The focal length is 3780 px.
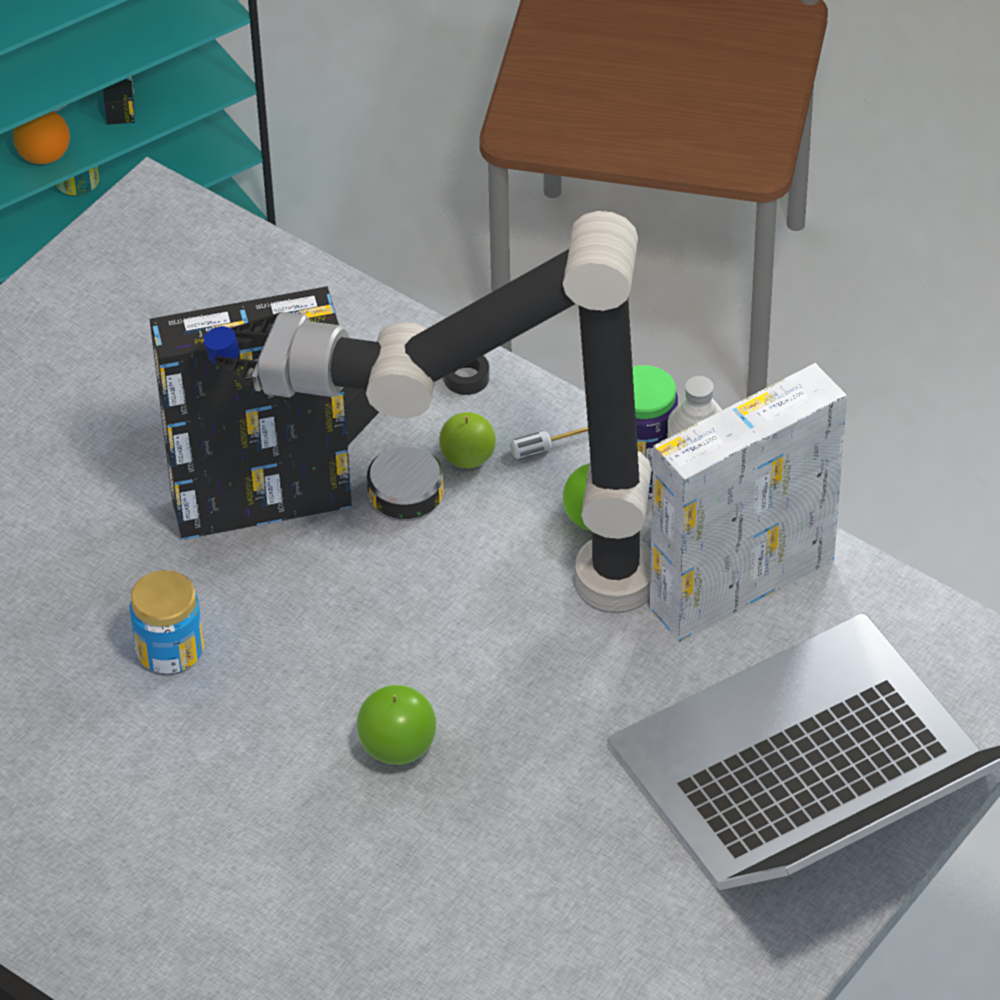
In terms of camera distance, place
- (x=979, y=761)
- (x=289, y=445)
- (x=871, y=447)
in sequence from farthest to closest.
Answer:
(x=871, y=447) > (x=289, y=445) > (x=979, y=761)

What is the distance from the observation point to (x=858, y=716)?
398.1 centimetres

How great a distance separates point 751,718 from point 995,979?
106.3cm

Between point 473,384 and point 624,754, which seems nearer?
point 624,754

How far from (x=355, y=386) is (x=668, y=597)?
0.43 m

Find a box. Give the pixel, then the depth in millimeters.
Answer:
(242,431), 4062 millimeters

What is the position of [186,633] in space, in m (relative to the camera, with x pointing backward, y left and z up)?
(-4.005, 0.332, -0.141)

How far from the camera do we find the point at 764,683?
401.3 cm

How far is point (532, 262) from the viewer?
575.4cm

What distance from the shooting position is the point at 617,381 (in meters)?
3.84

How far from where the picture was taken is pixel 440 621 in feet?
13.42

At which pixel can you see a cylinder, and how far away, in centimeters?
(221,343), 389.6 centimeters

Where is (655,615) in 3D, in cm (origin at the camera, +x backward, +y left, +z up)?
(-408.9, -16.8, -12.5)

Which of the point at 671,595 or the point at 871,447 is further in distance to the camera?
the point at 871,447

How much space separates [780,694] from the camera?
4.00 metres

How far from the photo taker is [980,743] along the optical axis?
3971 millimetres

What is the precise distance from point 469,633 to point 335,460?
244 millimetres

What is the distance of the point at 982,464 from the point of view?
17.960ft

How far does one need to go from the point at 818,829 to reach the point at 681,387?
5.802 feet
